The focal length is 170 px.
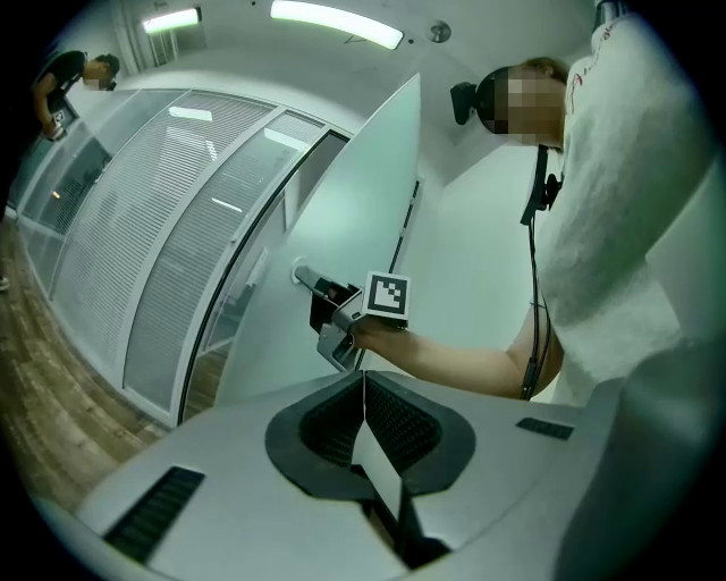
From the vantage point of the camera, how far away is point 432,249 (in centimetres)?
116.4

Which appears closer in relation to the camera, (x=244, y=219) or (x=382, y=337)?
(x=382, y=337)

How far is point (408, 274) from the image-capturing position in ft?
3.517

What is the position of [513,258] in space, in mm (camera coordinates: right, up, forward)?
(634, 131, 587)

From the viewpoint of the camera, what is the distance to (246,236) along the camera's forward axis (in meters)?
0.762

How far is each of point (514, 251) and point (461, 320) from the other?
390 millimetres

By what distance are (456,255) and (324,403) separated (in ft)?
3.437

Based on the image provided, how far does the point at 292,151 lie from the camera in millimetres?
899

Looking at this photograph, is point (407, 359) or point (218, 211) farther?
point (218, 211)

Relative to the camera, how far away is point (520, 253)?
0.559m

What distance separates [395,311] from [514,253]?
0.720m

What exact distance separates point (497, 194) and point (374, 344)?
110.3 cm

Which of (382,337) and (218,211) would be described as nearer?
(382,337)

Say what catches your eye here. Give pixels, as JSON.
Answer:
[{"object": "door handle", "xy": [297, 266]}]

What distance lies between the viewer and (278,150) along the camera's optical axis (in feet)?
2.847

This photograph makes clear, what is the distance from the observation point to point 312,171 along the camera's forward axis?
95.3 centimetres

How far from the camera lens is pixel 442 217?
47.31 inches

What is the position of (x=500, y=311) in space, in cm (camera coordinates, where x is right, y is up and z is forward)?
(53.6, -8.9, 56.4)
